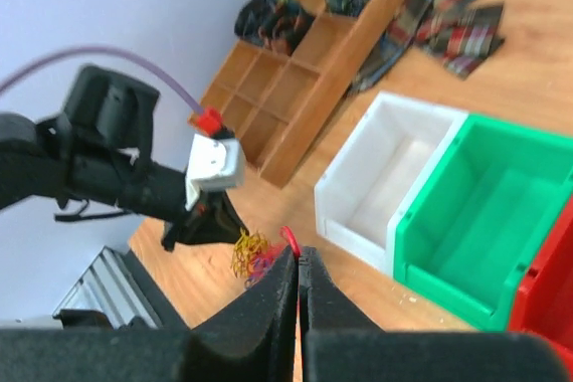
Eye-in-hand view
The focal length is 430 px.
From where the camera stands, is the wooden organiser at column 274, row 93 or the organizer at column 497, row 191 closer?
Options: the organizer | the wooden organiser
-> the organizer
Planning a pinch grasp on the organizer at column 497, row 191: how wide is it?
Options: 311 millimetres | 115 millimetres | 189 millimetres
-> 115 millimetres
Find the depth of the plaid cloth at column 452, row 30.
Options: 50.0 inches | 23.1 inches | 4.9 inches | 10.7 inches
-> 23.1 inches
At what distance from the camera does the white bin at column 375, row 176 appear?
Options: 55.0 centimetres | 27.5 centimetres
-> 55.0 centimetres
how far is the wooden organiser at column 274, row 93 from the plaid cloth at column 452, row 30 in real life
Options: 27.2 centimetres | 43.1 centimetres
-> 27.2 centimetres
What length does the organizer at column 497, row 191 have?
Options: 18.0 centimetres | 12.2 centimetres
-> 18.0 centimetres
